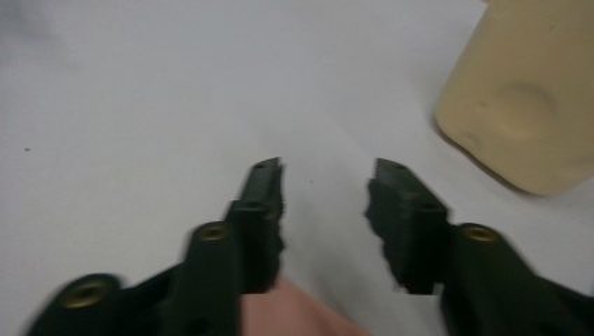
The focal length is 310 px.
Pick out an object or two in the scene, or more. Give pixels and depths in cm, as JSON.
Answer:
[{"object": "pink handle", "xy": [294, 315], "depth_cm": 13.0}, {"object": "cup", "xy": [526, 98], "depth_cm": 13.4}]

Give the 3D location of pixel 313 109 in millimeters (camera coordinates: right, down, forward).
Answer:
(11, -38, 199)

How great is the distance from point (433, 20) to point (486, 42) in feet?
0.495

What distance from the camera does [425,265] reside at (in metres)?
0.075

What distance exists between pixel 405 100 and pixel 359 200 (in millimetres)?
89

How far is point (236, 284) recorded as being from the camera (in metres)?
0.056

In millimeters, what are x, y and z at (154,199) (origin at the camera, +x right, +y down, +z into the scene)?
(-74, 17, 158)

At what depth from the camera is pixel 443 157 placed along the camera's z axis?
0.182m

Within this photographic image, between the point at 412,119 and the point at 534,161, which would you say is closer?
the point at 534,161

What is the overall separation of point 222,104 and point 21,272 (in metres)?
0.132

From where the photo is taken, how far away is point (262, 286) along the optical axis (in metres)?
0.077

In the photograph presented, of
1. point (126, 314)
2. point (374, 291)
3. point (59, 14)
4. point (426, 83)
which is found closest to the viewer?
point (126, 314)

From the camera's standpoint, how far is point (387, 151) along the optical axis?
182mm

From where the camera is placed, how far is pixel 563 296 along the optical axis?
5.6 cm

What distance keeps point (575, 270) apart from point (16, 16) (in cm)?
40.7

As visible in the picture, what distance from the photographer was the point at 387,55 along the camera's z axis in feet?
0.772

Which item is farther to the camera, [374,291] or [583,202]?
[583,202]

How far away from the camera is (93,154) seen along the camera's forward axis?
172 mm
